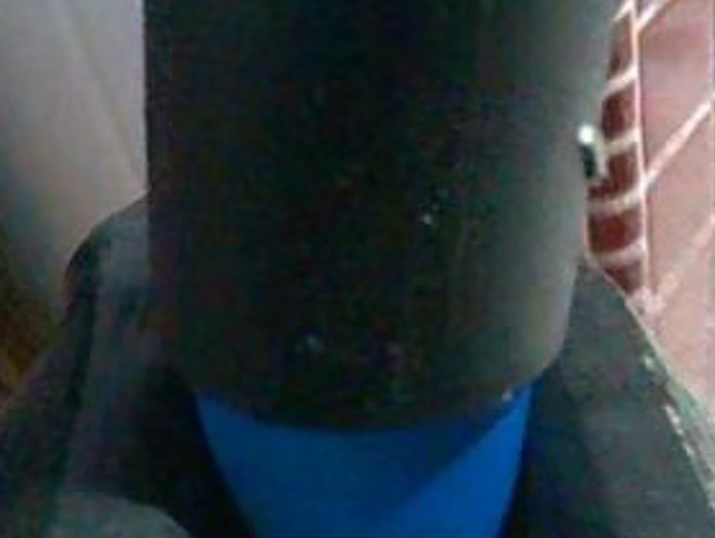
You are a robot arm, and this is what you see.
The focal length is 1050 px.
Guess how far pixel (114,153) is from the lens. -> 47.3 cm
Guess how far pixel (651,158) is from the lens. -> 27.9 cm
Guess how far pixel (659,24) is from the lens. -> 26.1 cm
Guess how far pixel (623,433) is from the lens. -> 6.4 cm
